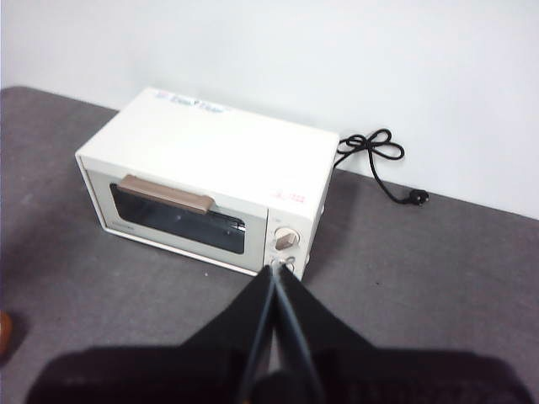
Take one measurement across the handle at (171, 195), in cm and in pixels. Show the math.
Actual size ≈ 13.6 cm
Opposite edges: (120, 181), (210, 206)
Size in the image = sqrt((210 - 120)^2 + (206 - 181)^2) = 93 px
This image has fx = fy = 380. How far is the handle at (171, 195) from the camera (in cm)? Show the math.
Depth = focal length * actual size / size in the image = 380 * 13.6 / 93 = 55.6 cm
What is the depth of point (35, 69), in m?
0.973
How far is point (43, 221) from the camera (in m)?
0.709
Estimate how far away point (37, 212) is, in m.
0.724
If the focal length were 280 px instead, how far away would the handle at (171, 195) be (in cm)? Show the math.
Depth = focal length * actual size / size in the image = 280 * 13.6 / 93 = 40.9 cm
